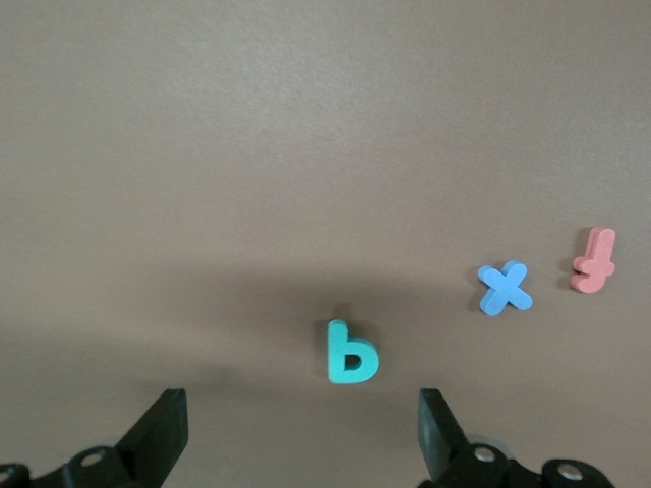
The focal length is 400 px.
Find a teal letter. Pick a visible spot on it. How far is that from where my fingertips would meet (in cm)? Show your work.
Where the fingertips would meet: pixel (303, 397), depth ~ 16.4 cm
Teal letter: pixel (351, 353), depth ~ 18.9 cm
Forward = object depth - fingertip depth = 18.9 - 16.4 = 2.5 cm
Right of the fingertips ~ 2.1 cm
Down from the fingertips ~ -1.2 cm
Total distance = sqrt(forward**2 + right**2 + down**2) = sqrt(2.5**2 + 2.1**2 + (-1.2)**2) = 3.5 cm
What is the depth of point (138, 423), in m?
0.122
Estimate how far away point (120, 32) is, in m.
0.173
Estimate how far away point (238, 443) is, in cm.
20.2
